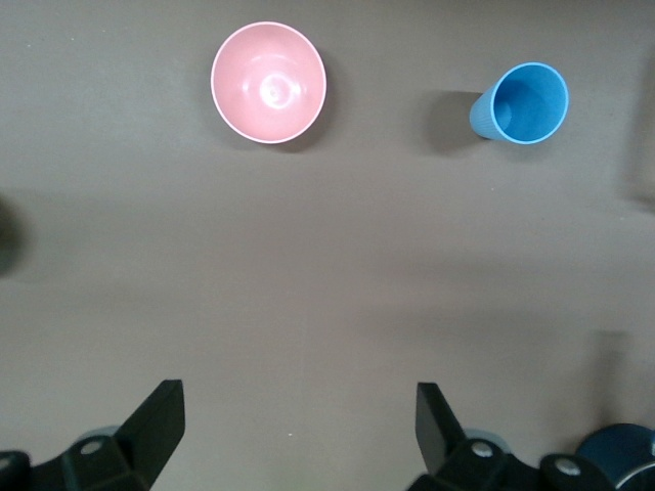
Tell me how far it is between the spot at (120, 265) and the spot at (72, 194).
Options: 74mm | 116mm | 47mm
116mm

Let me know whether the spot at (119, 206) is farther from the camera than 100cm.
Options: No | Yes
No

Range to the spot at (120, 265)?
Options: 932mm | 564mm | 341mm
564mm

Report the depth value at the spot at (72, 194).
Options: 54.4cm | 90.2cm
54.4cm

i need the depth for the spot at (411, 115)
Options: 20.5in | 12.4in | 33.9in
20.5in

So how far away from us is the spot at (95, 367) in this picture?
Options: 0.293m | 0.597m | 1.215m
0.597m

